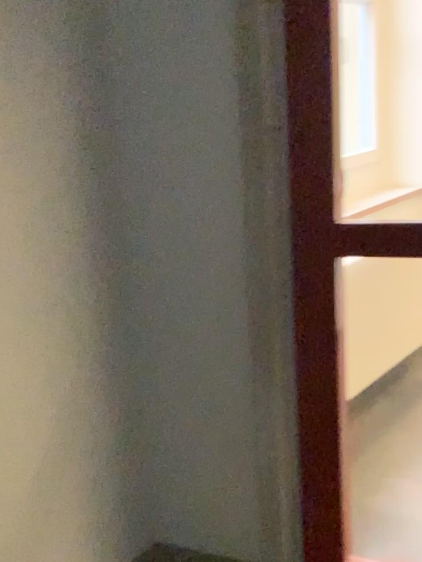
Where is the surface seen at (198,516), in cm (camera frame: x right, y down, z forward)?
(-4, 73, 280)

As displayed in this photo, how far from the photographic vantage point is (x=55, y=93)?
98.4 inches

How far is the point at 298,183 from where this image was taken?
8.03 ft

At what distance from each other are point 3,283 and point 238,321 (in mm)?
677

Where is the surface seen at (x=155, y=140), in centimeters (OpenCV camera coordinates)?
(-16, -39, 261)

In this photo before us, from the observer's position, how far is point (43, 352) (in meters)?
2.47

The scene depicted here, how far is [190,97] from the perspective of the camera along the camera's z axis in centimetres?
253

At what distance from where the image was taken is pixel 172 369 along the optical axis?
2.74m

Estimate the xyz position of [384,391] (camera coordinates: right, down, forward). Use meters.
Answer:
(0.84, 0.53, 4.49)

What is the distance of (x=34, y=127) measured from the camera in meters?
2.42

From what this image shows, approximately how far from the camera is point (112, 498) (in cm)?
278

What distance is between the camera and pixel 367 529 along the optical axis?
9.88ft

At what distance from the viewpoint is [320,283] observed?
246cm
